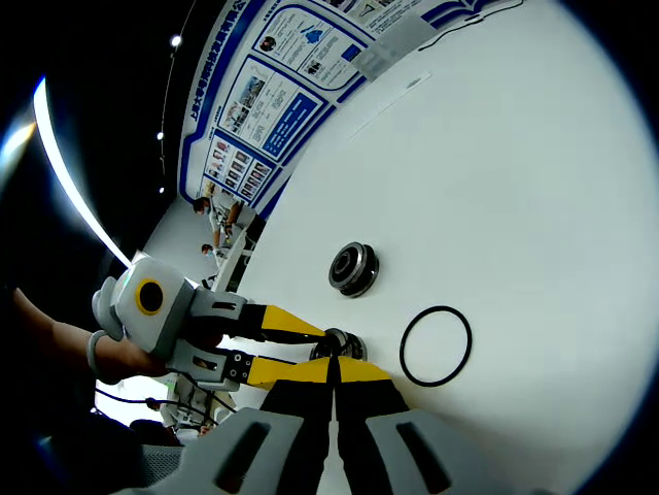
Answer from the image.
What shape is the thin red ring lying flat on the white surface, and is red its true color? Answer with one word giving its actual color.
Black
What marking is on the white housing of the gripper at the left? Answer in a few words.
a yellow circle with a dark center
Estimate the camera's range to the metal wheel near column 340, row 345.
roughly 13.1 cm
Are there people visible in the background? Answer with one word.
Yes
